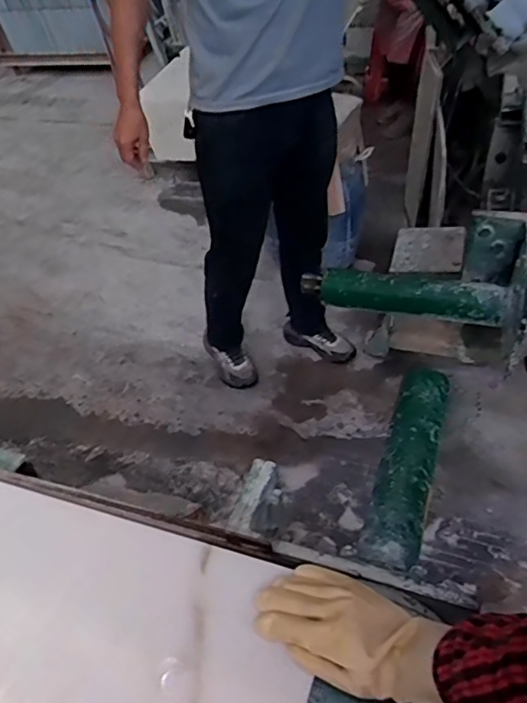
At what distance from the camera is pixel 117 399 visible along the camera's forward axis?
192.6 centimetres

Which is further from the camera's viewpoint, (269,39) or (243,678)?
(269,39)

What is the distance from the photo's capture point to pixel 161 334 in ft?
7.253

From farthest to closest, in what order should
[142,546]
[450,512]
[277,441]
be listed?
[277,441] > [450,512] > [142,546]

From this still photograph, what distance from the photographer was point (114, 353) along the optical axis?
2.107 metres

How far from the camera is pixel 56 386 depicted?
77.51 inches

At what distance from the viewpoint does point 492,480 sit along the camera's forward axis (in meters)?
1.611

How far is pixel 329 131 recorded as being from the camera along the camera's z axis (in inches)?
57.19

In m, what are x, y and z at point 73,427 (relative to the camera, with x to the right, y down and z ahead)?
(-0.632, 0.252, 1.851)

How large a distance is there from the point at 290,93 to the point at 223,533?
1.078 m

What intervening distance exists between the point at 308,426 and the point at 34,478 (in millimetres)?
1113

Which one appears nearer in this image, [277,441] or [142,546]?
[142,546]

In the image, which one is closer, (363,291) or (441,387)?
(441,387)

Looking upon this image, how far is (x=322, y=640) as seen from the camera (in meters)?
0.545

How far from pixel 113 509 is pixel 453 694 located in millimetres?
461

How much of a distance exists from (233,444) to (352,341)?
59.6 centimetres

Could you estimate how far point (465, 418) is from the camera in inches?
67.23

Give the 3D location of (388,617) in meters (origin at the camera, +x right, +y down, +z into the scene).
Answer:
(0.132, 0.279, 0.574)

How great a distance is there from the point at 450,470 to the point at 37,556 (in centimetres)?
126.8

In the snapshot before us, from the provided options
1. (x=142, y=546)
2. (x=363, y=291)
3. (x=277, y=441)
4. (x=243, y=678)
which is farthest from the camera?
(x=277, y=441)

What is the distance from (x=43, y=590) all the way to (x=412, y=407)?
2.023 feet

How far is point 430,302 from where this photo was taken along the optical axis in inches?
46.54

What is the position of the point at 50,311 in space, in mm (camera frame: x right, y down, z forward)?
(-885, -164, 2341)
